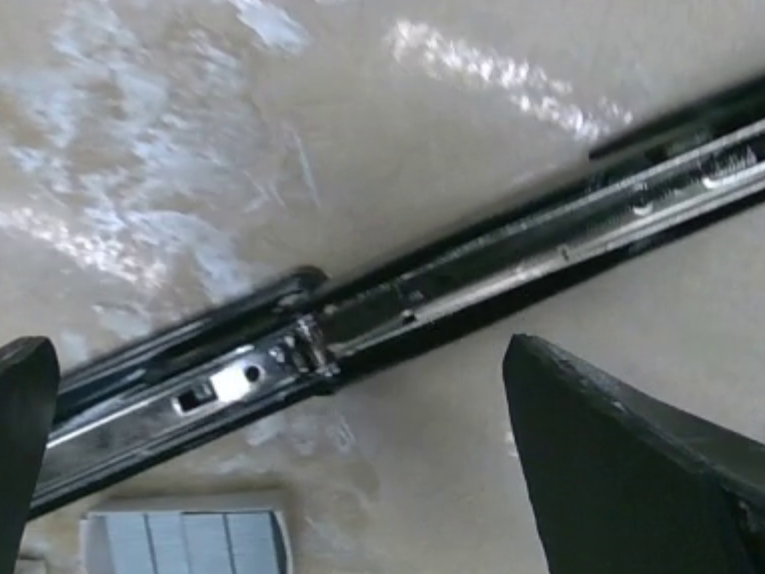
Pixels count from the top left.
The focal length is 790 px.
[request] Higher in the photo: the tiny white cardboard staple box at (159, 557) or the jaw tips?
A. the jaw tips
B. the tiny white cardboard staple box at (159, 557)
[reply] A
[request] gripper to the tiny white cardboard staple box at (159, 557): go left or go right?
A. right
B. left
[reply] B
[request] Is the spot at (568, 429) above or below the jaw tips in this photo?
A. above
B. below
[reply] B
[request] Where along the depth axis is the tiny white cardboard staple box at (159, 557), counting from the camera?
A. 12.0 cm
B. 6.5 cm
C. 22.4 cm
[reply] C
